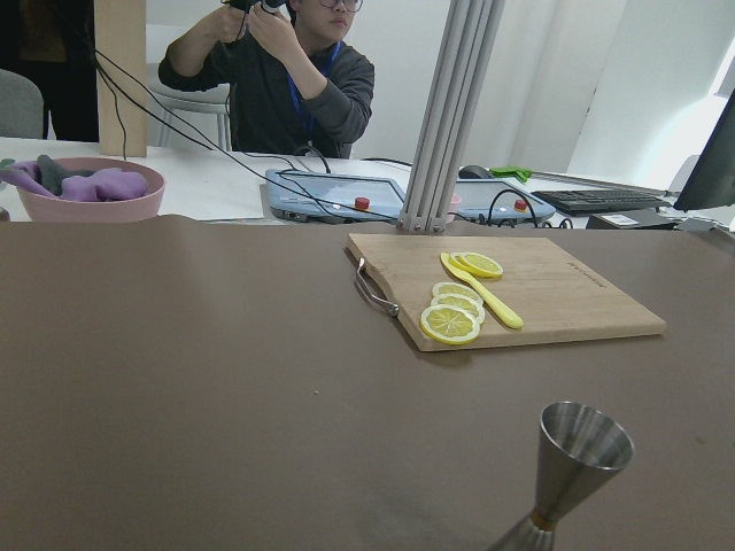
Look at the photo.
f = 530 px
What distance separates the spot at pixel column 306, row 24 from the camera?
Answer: 128.1 centimetres
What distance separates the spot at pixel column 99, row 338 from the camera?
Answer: 45.0 centimetres
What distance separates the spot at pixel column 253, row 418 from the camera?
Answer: 39.9 centimetres
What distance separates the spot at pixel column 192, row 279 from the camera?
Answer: 56.1 centimetres
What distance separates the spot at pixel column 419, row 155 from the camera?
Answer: 73.3 centimetres
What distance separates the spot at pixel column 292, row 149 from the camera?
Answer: 145.7 centimetres
